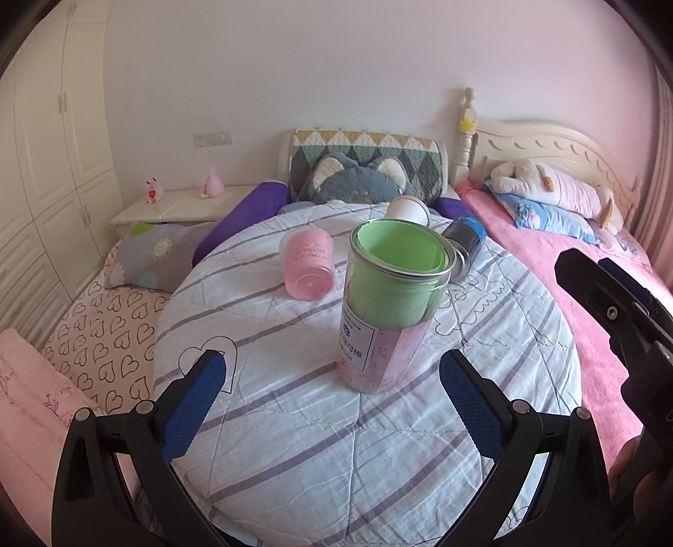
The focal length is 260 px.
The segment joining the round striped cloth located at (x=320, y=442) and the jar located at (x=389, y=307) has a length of 12 centimeters.
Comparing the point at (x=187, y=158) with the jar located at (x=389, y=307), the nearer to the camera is the jar located at (x=389, y=307).
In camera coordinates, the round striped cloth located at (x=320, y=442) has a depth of 17 centimeters.
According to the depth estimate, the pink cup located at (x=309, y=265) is 27 centimeters from the camera.
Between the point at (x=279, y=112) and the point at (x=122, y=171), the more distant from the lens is the point at (x=122, y=171).
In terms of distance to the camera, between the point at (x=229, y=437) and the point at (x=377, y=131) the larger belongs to the point at (x=377, y=131).
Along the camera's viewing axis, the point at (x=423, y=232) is 17 centimeters out.
